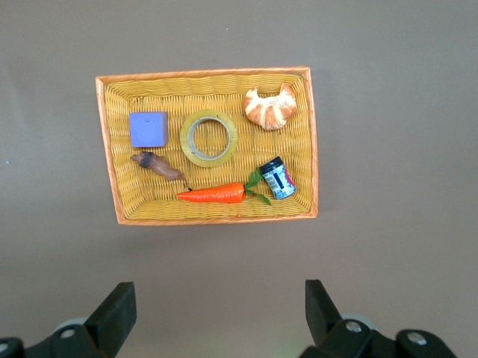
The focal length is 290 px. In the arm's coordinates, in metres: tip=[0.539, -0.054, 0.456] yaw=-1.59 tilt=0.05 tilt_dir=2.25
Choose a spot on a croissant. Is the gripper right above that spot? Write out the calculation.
Croissant: at (270, 107)
Going straight down, the gripper lands at: (241, 176)
Gap right in the picture ≈ 0.058 m
Gap up in the picture ≈ 0.138 m
Picture right, in the arm's axes = (cos(yaw), sin(yaw)) = (cos(-1.59), sin(-1.59)) = (-0.019, -1.000)
Picture up, in the arm's axes = (-sin(yaw), cos(yaw)) = (1.000, -0.019)
Move = gap right × picture right + gap up × picture up = 0.058 × (-0.019, -1.000) + 0.138 × (1.000, -0.019) = (0.137, -0.061) m
New position = tip + move = (0.539, -0.054) + (0.137, -0.061) = (0.676, -0.115) m
Length of the move = √(0.137² + (-0.061)²) = 0.150 m
Lined up (within 0.02 m)? 0.150 ≥ 0.02, so no
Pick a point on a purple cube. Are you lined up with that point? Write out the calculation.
Purple cube: at (148, 128)
Going straight down, the gripper lands at: (241, 176)
Gap right in the picture ≈ -0.170 m
Gap up in the picture ≈ 0.102 m
Picture right, in the arm's axes = (cos(yaw), sin(yaw)) = (cos(-1.59), sin(-1.59)) = (-0.019, -1.000)
Picture up, in the arm's axes = (-sin(yaw), cos(yaw)) = (1.000, -0.019)
Move = gap right × picture right + gap up × picture up = -0.170 × (-0.019, -1.000) + 0.102 × (1.000, -0.019) = (0.105, 0.168) m
New position = tip + move = (0.539, -0.054) + (0.105, 0.168) = (0.644, 0.114) m
Length of the move = √(0.105² + 0.168²) = 0.198 m
Lined up (within 0.02 m)? 0.198 ≥ 0.02, so no
